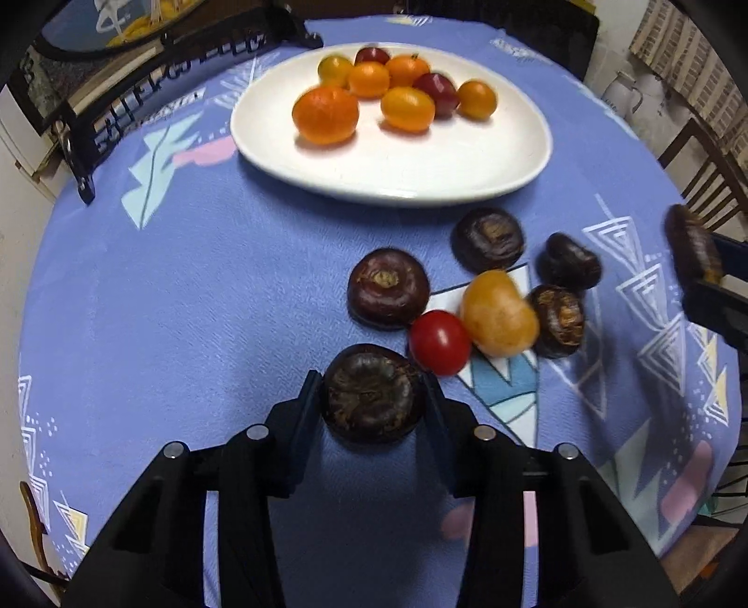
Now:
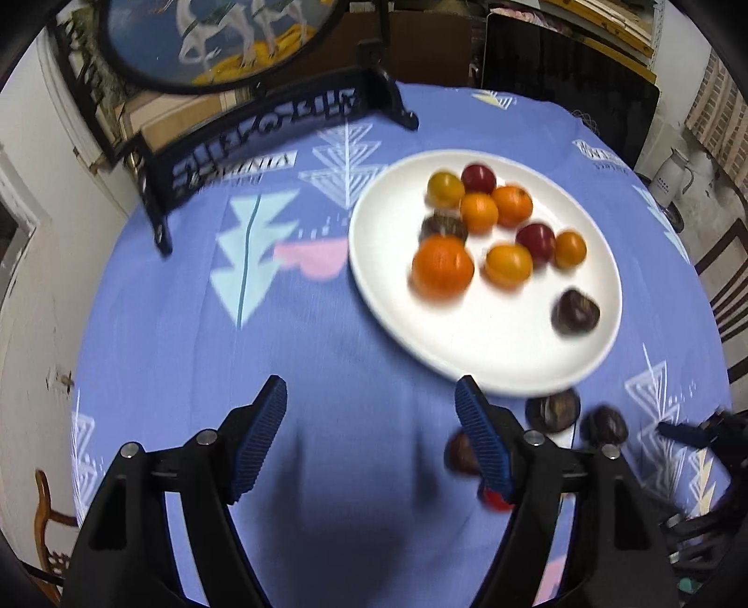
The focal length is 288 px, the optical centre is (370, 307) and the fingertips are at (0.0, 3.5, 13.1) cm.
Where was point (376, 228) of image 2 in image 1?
[264, 107]
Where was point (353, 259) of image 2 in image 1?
[235, 130]
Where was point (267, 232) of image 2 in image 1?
[171, 148]
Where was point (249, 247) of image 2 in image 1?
[154, 164]
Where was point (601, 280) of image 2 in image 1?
[520, 122]
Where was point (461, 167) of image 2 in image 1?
[355, 54]
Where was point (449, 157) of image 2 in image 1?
[343, 50]
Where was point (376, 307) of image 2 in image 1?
[257, 161]
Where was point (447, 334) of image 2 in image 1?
[338, 171]
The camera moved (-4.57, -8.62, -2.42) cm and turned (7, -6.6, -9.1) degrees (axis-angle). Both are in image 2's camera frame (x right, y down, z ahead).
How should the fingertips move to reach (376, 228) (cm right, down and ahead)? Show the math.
Match in image 1: (264, 107)
Lens distortion: too large to triangulate
Depth: about 23.8 cm
Right of the camera: about 0.6 cm
Down from the camera: about -6.7 cm
Offset = (right, down, depth) - fingertips = (0.6, -6.7, 23.8) - (0.0, 3.5, 13.1) = (0.6, -10.2, 10.7) cm
Between the fingers? no
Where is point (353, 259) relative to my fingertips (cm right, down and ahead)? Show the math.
Match in image 1: (235, 130)
Lens distortion: too large to triangulate
Depth: about 20.4 cm
Right of the camera = (x - centre x) * depth / focal length = (353 - 370) * 20.4 / 288 = -1.2 cm
Down from the camera = (y - centre y) * depth / focal length = (259 - 307) * 20.4 / 288 = -3.4 cm
Offset = (right, down, depth) - fingertips = (-1.2, -3.4, 20.4) - (0.0, 3.5, 13.1) = (-1.2, -6.9, 7.3) cm
Between the fingers? no
